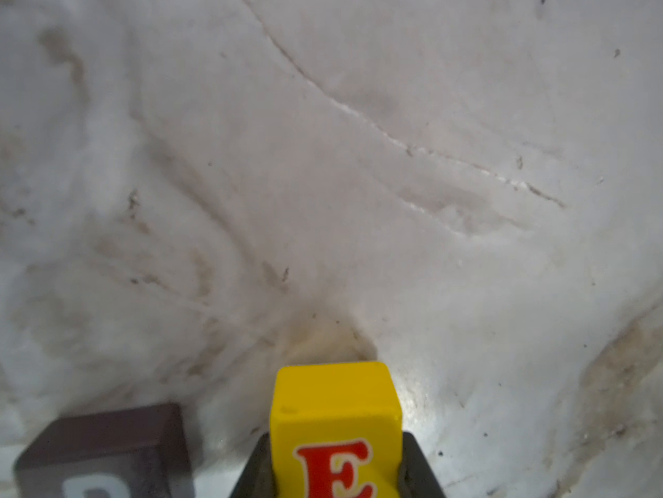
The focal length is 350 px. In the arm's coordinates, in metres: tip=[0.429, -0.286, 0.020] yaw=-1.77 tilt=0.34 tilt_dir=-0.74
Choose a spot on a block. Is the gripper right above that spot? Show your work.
Block: at (336, 408)
Spot straight below the gripper: (343, 451)
Error right in the image: about -0.004 m
Error up in the image: about 0.022 m
Image right, in the arm's axes = (cos(yaw), sin(yaw)) = (cos(-1.77), sin(-1.77)) = (-0.198, -0.980)
Image up, in the arm's axes = (-sin(yaw), cos(yaw)) = (0.980, -0.198)
Move = error right * image right + error up * image up = -0.004 * (-0.198, -0.980) + 0.022 * (0.980, -0.198) = (0.022, 0.000) m
New position = tip + move = (0.429, -0.286) + (0.022, 0.000) = (0.451, -0.286) m
Length of the move = sqrt(0.022^2 + 0.000^2) = 0.022 m
Lined up (within 0.02 m)? 0.022 >= 0.02, so no
